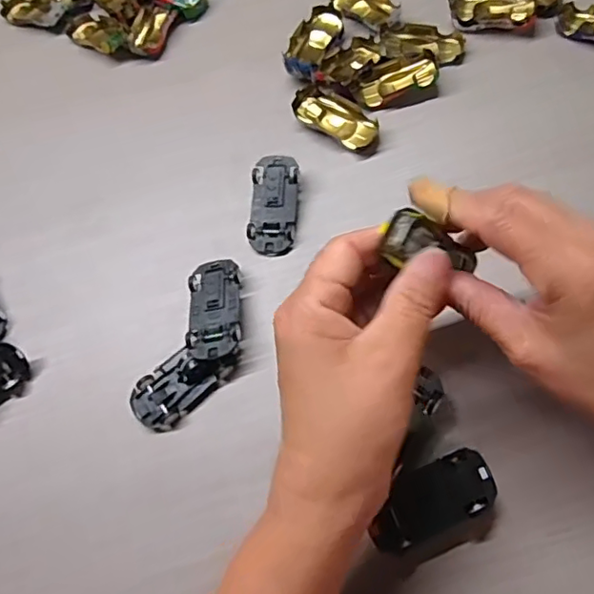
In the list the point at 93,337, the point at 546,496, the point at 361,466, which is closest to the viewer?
the point at 361,466

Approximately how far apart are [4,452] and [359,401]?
241mm

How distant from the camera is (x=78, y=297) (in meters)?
0.40

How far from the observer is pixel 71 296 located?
1.314ft

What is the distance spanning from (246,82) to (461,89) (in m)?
0.17

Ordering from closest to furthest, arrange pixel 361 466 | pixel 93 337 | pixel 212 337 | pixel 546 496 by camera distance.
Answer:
pixel 361 466 → pixel 546 496 → pixel 212 337 → pixel 93 337

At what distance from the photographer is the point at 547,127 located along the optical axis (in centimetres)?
39.2

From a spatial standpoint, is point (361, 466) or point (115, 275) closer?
point (361, 466)

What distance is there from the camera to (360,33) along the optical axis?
0.42 metres

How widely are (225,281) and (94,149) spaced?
17.4 centimetres

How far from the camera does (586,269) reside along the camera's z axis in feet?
0.69

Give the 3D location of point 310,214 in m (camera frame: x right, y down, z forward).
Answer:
(0.010, -0.057, 0.382)

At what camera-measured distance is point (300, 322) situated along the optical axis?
250mm

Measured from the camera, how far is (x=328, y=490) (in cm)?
23.3

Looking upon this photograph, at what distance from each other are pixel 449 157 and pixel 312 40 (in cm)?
14.3

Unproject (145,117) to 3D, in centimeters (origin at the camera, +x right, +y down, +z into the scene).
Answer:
(-11.6, -14.1, 45.0)

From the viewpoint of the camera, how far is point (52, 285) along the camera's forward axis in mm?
405

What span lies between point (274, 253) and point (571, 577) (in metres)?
0.24

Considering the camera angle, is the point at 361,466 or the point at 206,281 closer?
the point at 361,466

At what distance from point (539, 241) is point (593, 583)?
0.582ft

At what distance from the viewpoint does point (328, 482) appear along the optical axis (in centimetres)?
23.2

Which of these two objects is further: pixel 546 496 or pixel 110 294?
pixel 110 294

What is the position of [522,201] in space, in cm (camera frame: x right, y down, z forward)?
(9.7, -4.1, 23.4)
